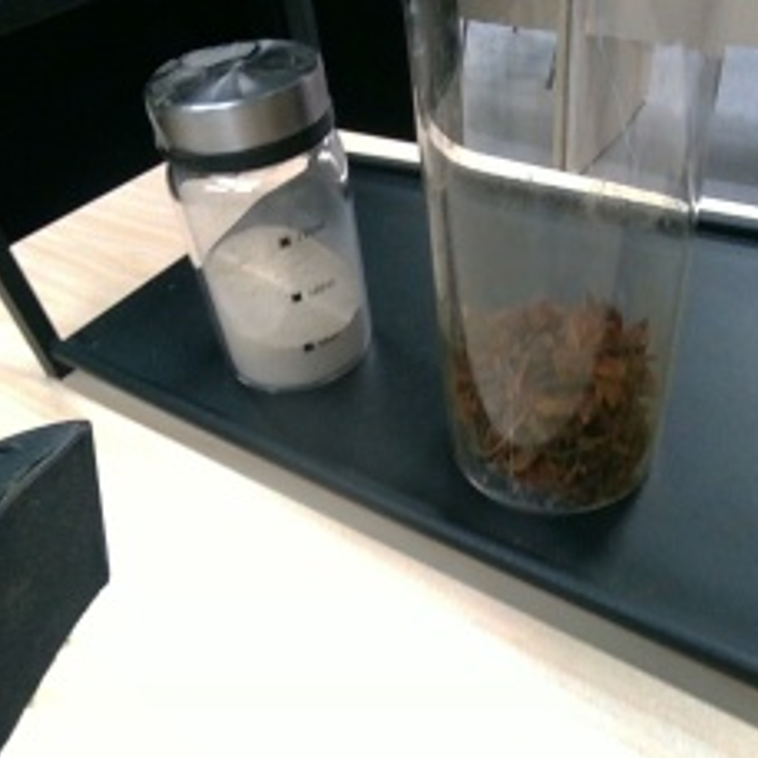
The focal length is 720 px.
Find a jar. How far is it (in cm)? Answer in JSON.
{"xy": [236, 97], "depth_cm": 20.2}
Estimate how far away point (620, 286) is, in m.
0.160
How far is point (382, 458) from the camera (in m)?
0.238
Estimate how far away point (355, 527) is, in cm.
23.0
